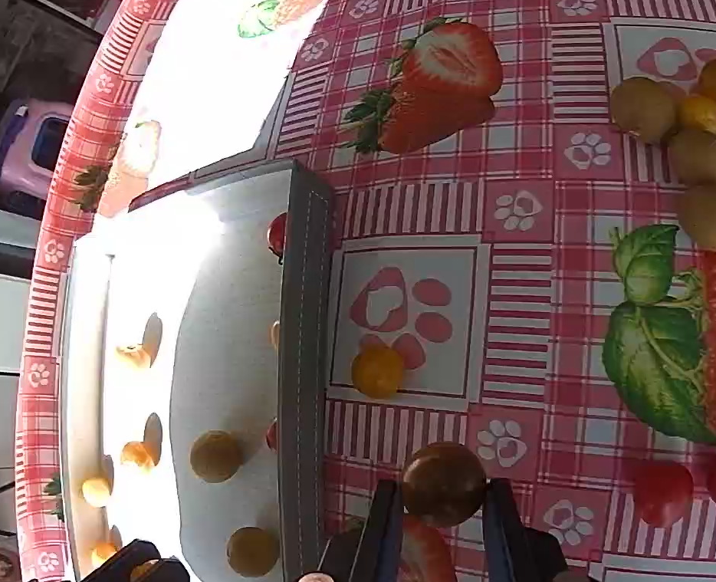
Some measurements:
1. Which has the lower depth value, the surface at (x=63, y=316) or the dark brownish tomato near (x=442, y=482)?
dark brownish tomato near (x=442, y=482)
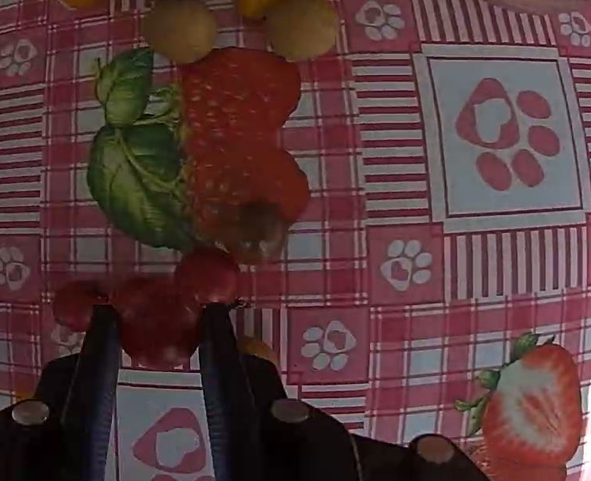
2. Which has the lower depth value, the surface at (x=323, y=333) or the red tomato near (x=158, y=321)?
red tomato near (x=158, y=321)
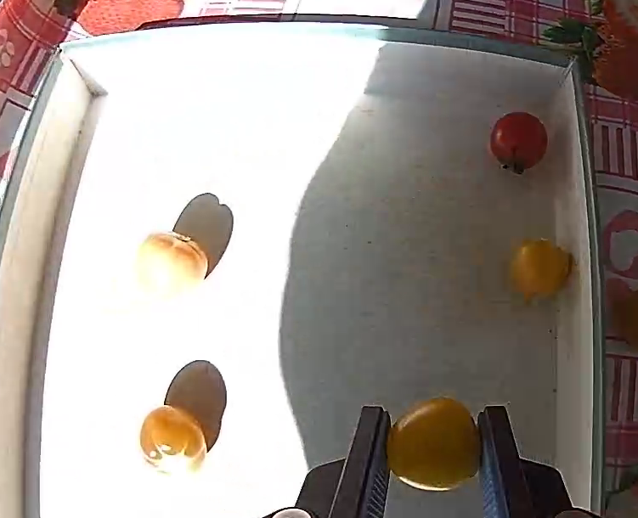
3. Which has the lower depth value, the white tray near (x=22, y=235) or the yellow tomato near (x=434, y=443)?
yellow tomato
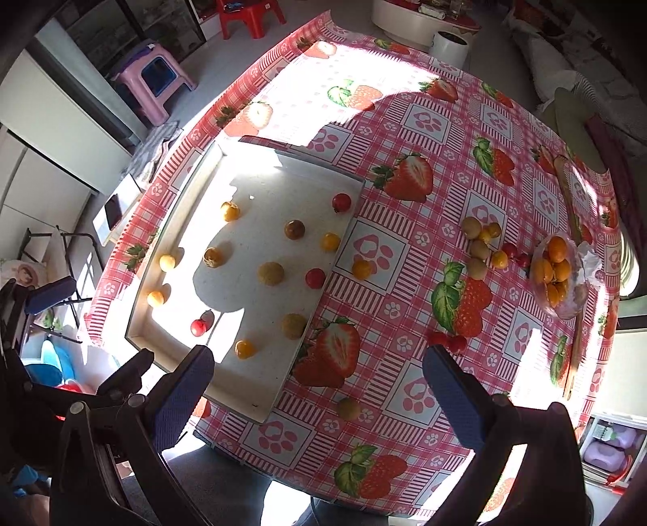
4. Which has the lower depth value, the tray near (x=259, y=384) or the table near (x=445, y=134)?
tray
